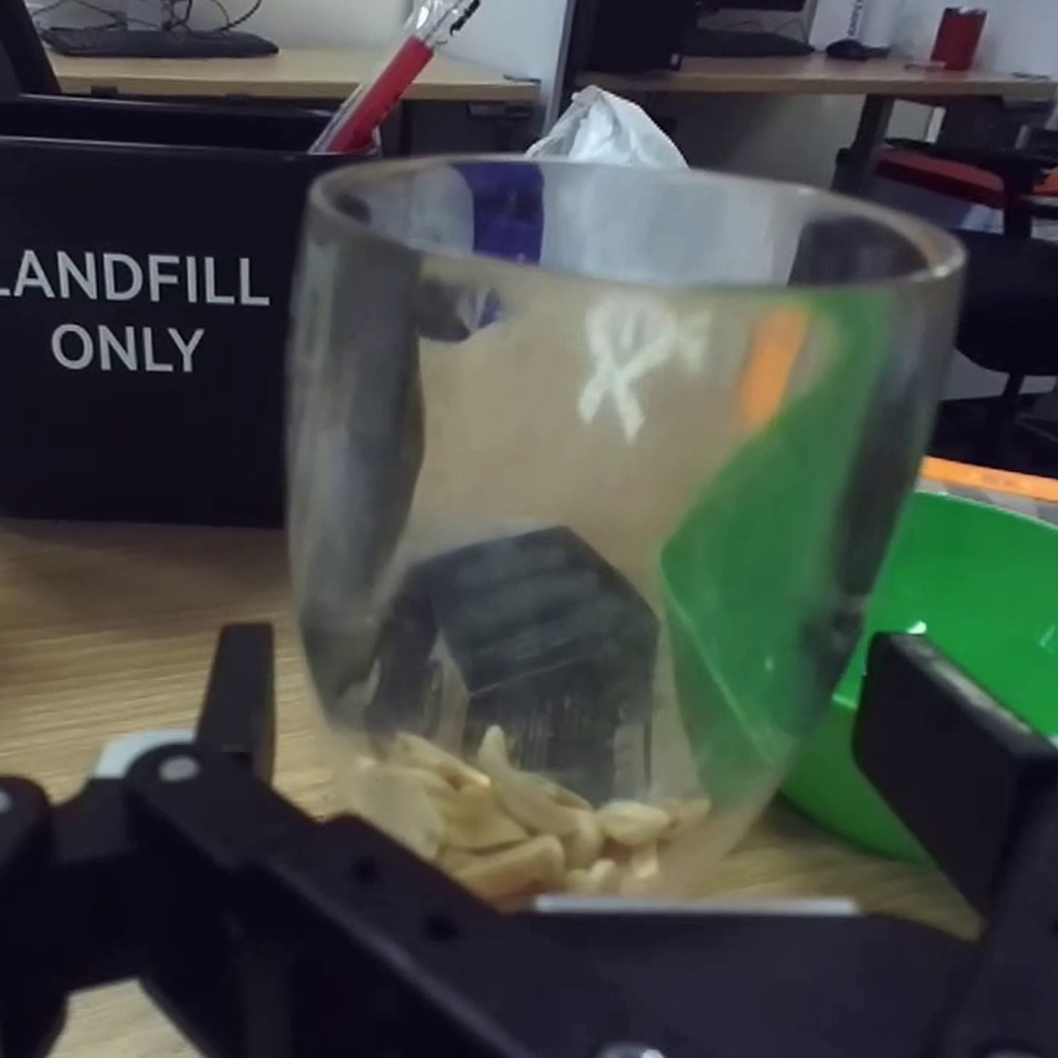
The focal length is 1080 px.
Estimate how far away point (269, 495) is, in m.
0.473
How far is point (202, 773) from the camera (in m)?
0.113
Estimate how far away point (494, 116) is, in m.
2.373
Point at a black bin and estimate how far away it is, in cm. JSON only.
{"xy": [109, 229], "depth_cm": 39.9}
